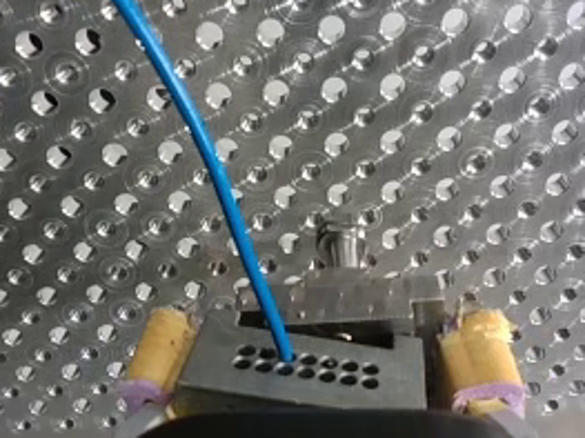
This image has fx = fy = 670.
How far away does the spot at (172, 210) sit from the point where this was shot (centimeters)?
26.6 centimeters.
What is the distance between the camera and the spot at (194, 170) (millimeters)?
258 millimeters.
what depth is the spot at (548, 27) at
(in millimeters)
225 millimeters.
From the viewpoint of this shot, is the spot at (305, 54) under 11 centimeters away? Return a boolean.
False
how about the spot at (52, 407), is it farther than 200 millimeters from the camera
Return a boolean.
True
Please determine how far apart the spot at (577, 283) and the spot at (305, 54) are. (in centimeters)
14.6 centimeters.
